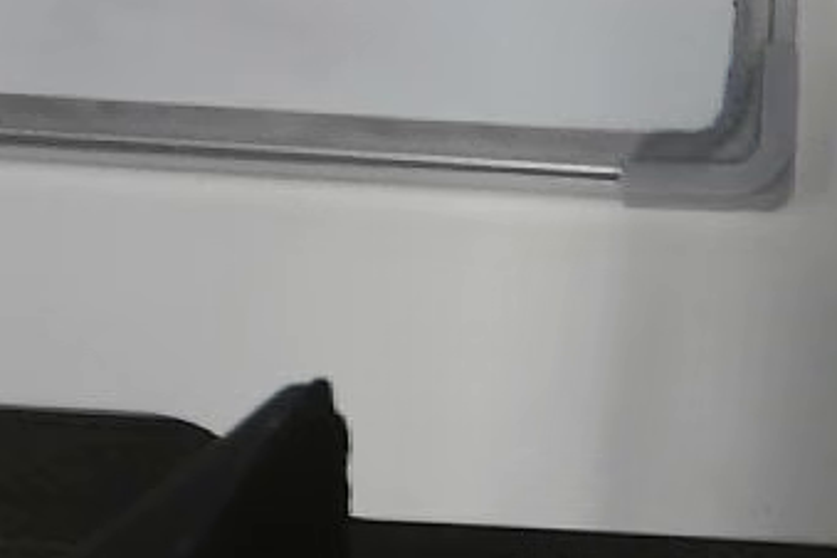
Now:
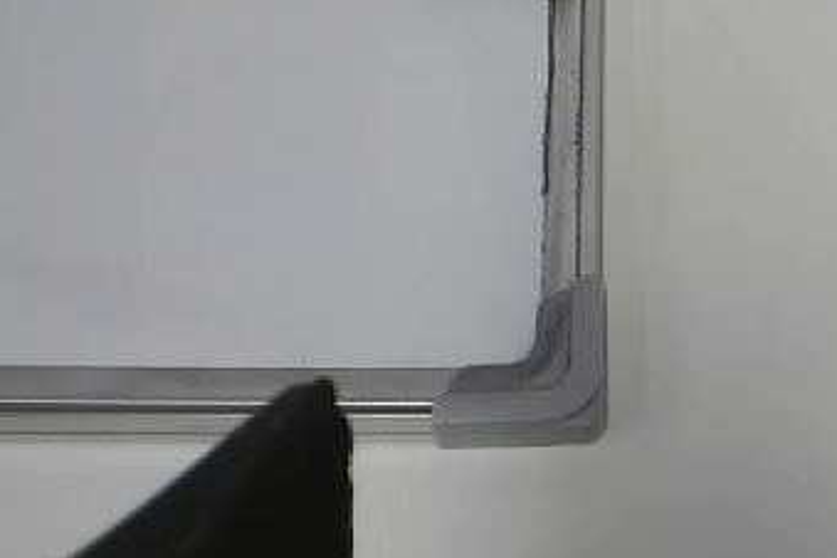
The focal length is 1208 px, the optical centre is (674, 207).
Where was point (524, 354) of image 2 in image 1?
[711, 121]
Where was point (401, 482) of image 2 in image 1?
[584, 237]
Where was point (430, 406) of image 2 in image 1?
[615, 173]
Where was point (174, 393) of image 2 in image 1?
[369, 142]
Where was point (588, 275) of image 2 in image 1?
[781, 39]
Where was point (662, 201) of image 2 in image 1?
out of view
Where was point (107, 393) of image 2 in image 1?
[306, 138]
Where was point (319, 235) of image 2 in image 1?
out of view
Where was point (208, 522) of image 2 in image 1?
on the gripper
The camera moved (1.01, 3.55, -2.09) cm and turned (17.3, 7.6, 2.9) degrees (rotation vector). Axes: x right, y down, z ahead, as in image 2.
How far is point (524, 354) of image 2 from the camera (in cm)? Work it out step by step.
Match in image 1: (711, 121)
Lens distortion: small
With the camera's turn undone = (711, 121) rotated by (-17.3, -7.6, -2.9) degrees = (553, 494)
Shift in y = 494 − 354 = 140 px
Pixels from centre = 494 − 207 = 287 px
Depth = (focal length × move down − pixels from centre × move ahead) ÷ shift = (1208 × 3.55 − 287 × (-2.09)) ÷ 140 = (4288.4 − (-599.83)) ÷ 140 = 4888.23 ÷ 140 = 34.9 cm
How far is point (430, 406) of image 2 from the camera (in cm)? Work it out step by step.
Match in image 1: (615, 173)
Lens distortion: small
With the camera's turn undone = (615, 173) rotated by (-17.3, -7.6, -2.9) degrees = (454, 557)
Shift in y = 557 − 406 = 151 px
Pixels from centre = 557 − 207 = 350 px
Depth = (focal length × move down − pixels from centre × move ahead) ÷ shift = (1208 × 3.55 − 350 × (-2.09)) ÷ 151 = (4288.4 − (-731.5)) ÷ 151 = 5019.9 ÷ 151 = 33.2 cm
